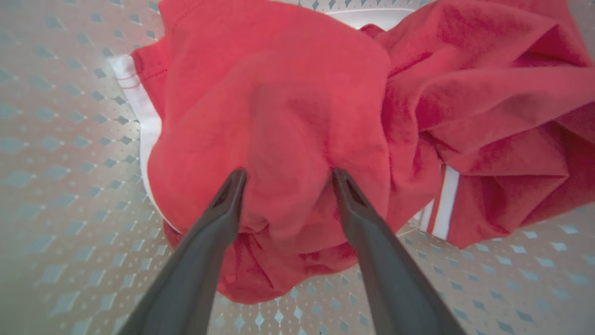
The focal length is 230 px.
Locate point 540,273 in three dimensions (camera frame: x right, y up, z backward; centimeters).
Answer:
(14.4, -6.8, -12.6)

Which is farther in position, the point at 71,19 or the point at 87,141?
the point at 87,141

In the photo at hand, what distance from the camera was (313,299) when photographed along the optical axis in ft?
0.523

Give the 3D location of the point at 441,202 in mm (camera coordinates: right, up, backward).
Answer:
(97, -29, -152)

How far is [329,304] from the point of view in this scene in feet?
0.509

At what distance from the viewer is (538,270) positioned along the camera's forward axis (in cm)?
12.8

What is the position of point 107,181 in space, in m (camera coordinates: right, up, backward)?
(-0.105, -0.012, -0.122)

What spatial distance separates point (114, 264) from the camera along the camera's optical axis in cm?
11.3

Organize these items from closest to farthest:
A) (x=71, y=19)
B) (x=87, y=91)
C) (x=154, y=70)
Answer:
1. (x=71, y=19)
2. (x=87, y=91)
3. (x=154, y=70)

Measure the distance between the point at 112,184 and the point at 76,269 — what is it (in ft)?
0.152

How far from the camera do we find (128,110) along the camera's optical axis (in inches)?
5.54

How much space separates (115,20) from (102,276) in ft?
0.410

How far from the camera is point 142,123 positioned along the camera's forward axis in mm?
151

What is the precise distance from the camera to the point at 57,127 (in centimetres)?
9.8

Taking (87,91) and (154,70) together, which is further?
(154,70)

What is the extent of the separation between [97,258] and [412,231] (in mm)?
210

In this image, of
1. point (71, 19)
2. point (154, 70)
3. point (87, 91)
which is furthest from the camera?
point (154, 70)

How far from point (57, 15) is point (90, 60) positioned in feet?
0.085

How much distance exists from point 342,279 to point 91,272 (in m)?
0.151

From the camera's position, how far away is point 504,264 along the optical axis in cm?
14.1

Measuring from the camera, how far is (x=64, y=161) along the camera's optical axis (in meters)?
0.100

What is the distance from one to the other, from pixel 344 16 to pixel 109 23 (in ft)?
0.469
